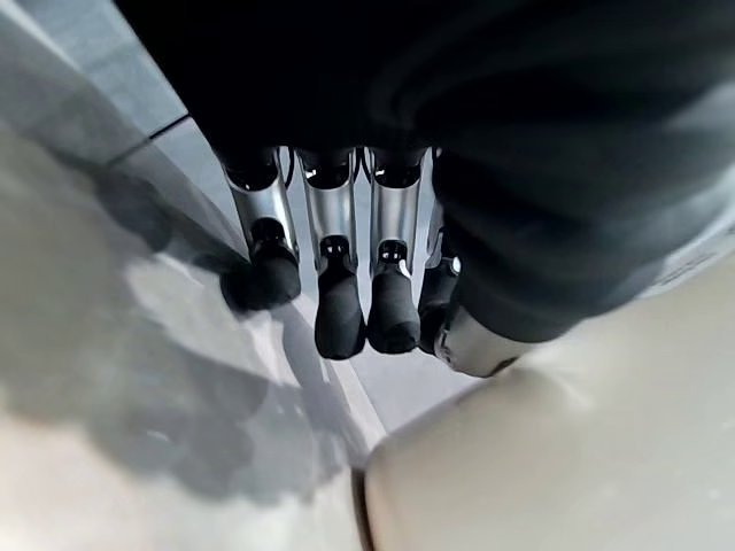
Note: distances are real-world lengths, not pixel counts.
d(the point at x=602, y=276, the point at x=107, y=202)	10.6 centimetres
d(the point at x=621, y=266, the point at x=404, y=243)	8.7 centimetres
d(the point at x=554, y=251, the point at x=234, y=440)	7.9 centimetres
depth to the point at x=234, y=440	8.4 centimetres
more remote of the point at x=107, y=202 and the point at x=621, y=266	The point at x=107, y=202
